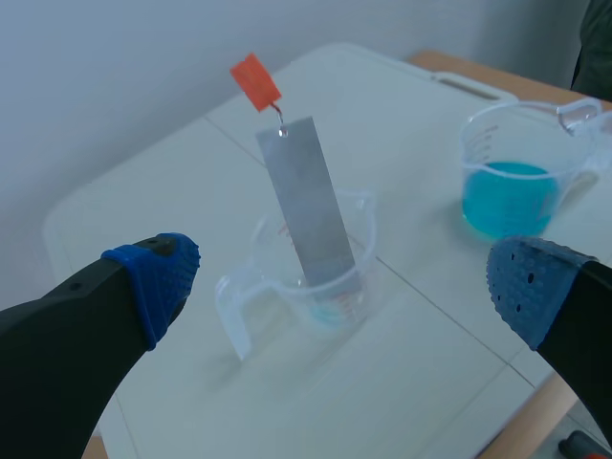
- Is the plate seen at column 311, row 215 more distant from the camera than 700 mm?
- No.
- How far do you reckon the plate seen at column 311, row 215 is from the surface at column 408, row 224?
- About 119 mm.
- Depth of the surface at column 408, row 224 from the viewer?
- About 366 mm.
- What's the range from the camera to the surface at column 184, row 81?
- About 674 mm.
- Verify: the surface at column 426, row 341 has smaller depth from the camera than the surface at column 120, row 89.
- Yes.
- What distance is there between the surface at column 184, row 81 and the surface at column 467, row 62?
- About 664 mm.
